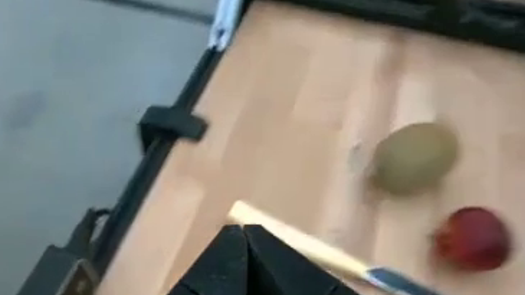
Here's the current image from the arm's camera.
Suppose another picture is butted against this photo's right edge. Is the fruit at (472, 239) nearer that shared border than the opposite edge?
=> Yes
Should an alarm that triggers when the kiwi is right of the gripper in the camera view stay silent?
=> No
One statement says the kiwi is right of the image centre; another says it is left. Which should be accepted, the first or the second?
=> The first
Suppose the fruit at (472, 239) and a cup placed at the exact middle of the image trade positions. Which way does the cup travel, right or left?
=> Right
